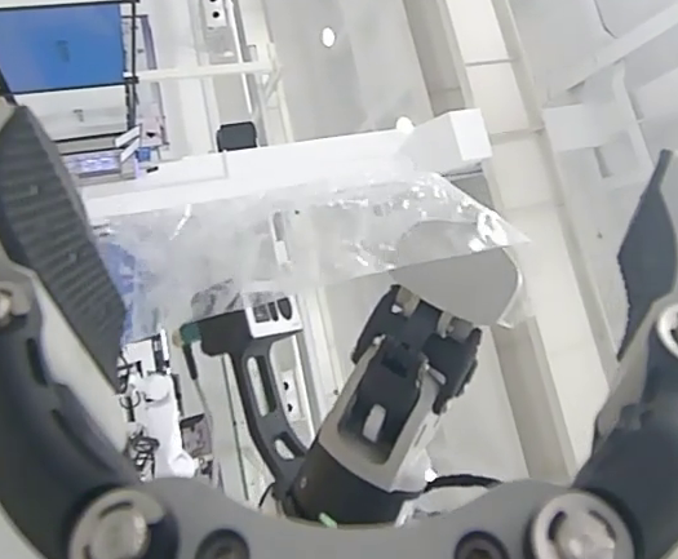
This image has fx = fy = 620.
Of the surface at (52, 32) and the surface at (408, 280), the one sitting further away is the surface at (52, 32).
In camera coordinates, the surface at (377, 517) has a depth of 297 mm.
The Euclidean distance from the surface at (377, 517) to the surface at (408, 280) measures 103 mm.
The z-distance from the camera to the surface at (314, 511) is 299 mm.
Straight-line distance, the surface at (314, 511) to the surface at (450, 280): 117 mm.
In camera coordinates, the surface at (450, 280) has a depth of 280 mm.
